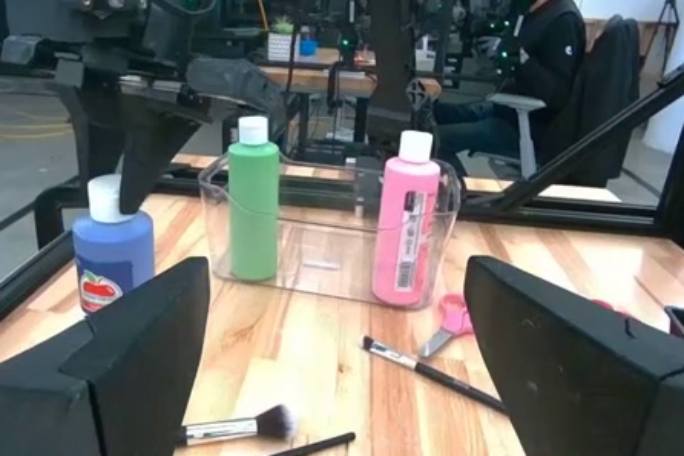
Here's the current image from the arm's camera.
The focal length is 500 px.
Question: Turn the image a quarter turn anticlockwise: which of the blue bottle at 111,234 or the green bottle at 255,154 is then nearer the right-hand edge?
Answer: The blue bottle

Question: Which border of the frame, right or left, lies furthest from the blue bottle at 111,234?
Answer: Right

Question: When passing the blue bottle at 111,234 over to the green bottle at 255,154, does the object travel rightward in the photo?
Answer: Yes

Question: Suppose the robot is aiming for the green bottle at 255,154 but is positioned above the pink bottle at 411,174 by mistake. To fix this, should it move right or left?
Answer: Left

